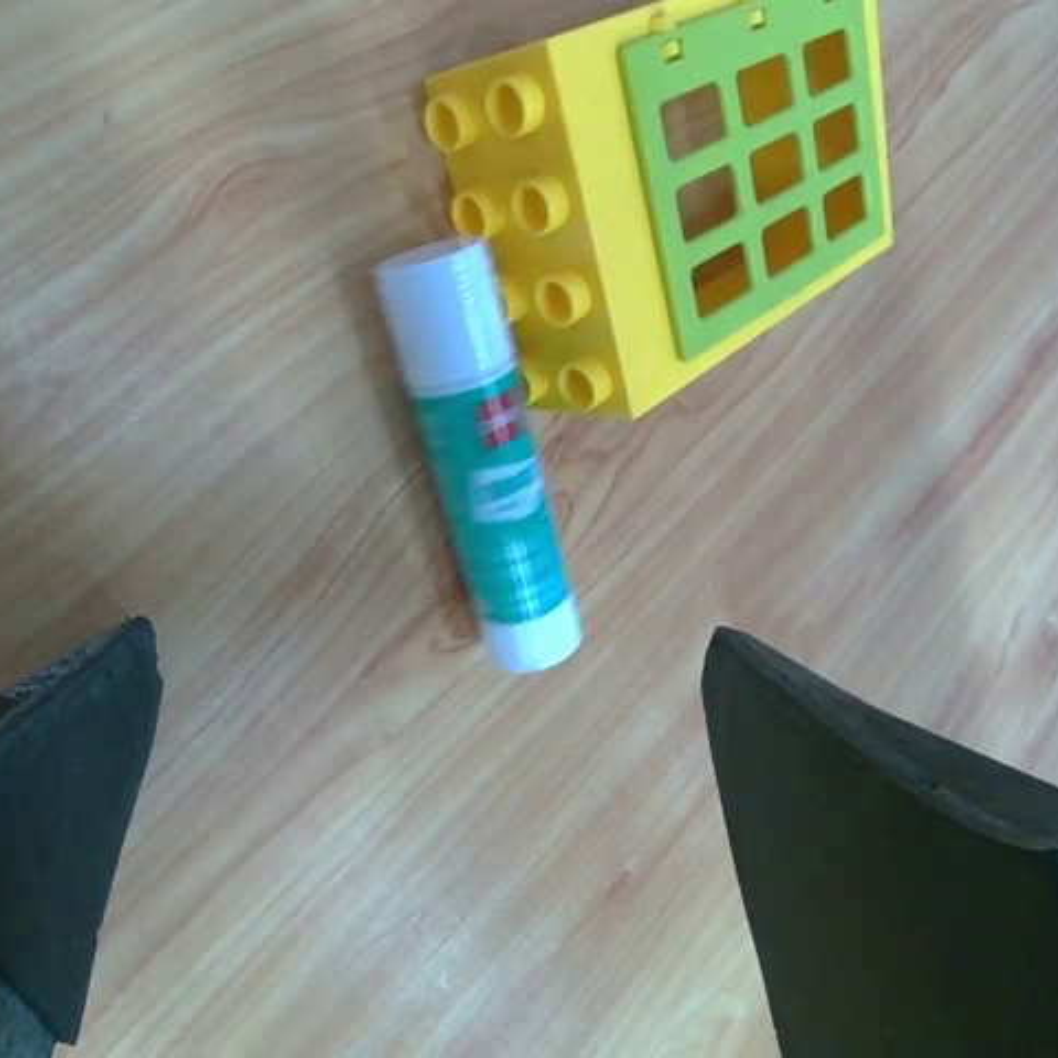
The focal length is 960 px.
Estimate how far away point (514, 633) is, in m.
0.19
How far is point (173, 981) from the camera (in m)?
0.17
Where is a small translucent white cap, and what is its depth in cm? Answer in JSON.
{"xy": [437, 281], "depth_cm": 15.7}
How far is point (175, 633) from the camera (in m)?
0.16
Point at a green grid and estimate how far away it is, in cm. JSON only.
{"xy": [721, 42], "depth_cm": 16.5}
